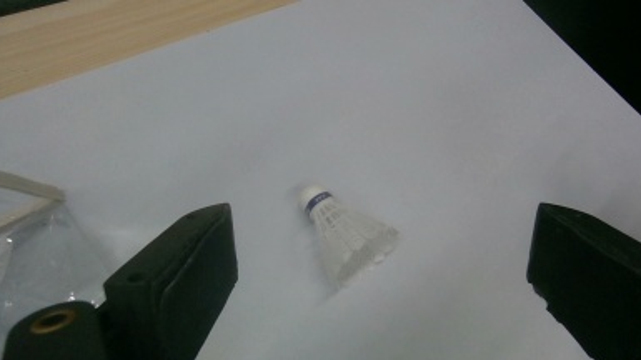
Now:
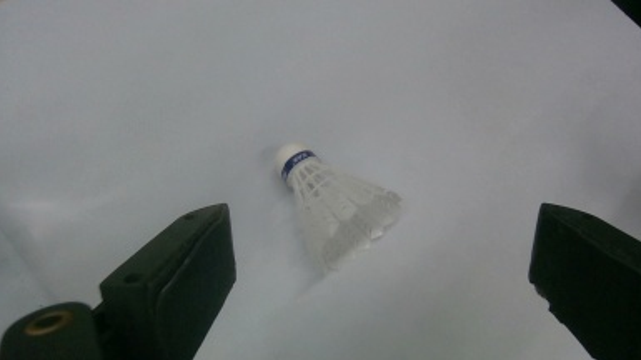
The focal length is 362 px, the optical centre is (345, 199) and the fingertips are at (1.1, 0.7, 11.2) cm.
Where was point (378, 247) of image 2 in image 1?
[381, 268]
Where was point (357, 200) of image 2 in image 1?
[365, 235]
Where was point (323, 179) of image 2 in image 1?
[339, 216]
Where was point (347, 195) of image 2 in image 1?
[357, 230]
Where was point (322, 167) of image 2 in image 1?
[337, 206]
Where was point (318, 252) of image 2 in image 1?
[334, 273]
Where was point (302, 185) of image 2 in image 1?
[322, 219]
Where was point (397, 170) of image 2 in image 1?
[397, 206]
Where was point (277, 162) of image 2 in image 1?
[301, 200]
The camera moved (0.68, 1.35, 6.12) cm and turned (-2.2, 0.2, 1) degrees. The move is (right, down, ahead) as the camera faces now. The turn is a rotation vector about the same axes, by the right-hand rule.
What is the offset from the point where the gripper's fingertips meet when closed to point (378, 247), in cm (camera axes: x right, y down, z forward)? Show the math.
Same point in image 1: (381, 268)
Lens distortion: small
With the camera's turn undone = (381, 268) rotated by (2.2, -0.2, -1) degrees = (381, 253)
Disparity in y = 253 - 247 = 6 px, too small to triangulate
Depth by eye ≈ 23.9 cm
Right of the camera = (x - centre x) · depth / focal length = (378 - 345) · 23.9 / 362 = 2.2 cm
Down from the camera = (y - centre y) · depth / focal length = (247 - 199) · 23.9 / 362 = 3.2 cm
Offset = (right, down, depth) - fingertips = (2.2, 3.2, 23.9) - (1.1, 0.7, 11.2) = (1.1, 2.5, 12.7) cm
Is that point where the fingertips would close? no
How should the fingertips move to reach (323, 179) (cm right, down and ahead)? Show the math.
Same point in image 1: (339, 216)
Lens distortion: small
With the camera's turn undone = (339, 216) rotated by (2.2, -0.2, -1) degrees = (338, 202)
Disparity in y = 202 - 179 = 23 px
Pixels from centre = 202 - 199 = 3 px
Depth = (focal length · move down - pixels from centre · move ahead) / disparity = (362 · 1.35 - 3 · 6.12) / 23 = (488.7 - 18.36) / 23 = 470.34 / 23 = 20.4 cm
Right of the camera = (x - centre x) · depth / focal length = (323 - 345) · 20.4 / 362 = -1.2 cm
Down from the camera = (y - centre y) · depth / focal length = (179 - 199) · 20.4 / 362 = -1.1 cm
Offset = (right, down, depth) - fingertips = (-1.2, -1.1, 20.4) - (1.1, 0.7, 11.2) = (-2.3, -1.8, 9.2) cm
Is that point where the fingertips would close? no
